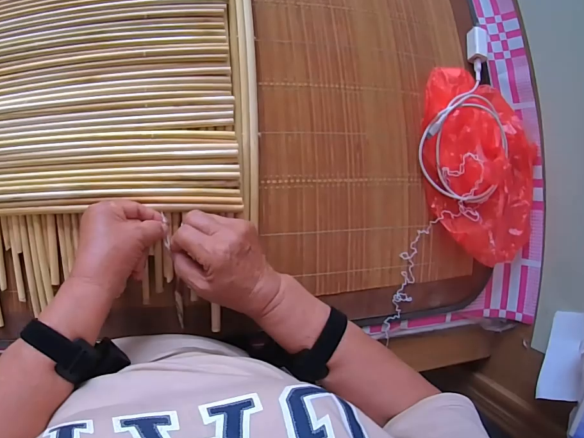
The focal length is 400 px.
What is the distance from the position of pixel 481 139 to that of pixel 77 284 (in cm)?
51.3

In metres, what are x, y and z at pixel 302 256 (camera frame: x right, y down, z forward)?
(0.013, 0.043, 0.461)

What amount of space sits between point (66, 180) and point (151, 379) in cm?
22.6

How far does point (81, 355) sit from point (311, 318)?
0.688 ft

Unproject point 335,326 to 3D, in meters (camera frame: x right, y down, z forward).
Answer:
(0.045, 0.103, 0.374)

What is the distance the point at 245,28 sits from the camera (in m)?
0.410

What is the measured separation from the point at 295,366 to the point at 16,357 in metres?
0.260

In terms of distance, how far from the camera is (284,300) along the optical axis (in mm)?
367

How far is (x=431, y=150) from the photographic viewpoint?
1.603 feet

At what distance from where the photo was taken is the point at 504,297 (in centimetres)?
55.0

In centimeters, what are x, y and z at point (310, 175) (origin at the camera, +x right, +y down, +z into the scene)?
(2.2, -5.1, 45.8)

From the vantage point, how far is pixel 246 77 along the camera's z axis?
0.415 meters

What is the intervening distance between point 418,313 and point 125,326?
0.381 metres

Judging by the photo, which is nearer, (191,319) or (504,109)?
(191,319)

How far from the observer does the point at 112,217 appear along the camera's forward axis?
1.058 ft

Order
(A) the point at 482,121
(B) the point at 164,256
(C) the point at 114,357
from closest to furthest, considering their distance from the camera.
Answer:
(C) the point at 114,357 < (B) the point at 164,256 < (A) the point at 482,121

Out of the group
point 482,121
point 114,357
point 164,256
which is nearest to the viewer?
point 114,357

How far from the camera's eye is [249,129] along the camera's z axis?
0.420 m

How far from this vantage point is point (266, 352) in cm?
43.0

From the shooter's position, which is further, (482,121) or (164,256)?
(482,121)

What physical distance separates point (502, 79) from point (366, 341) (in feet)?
1.473

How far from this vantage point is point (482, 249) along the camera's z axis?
0.477 metres
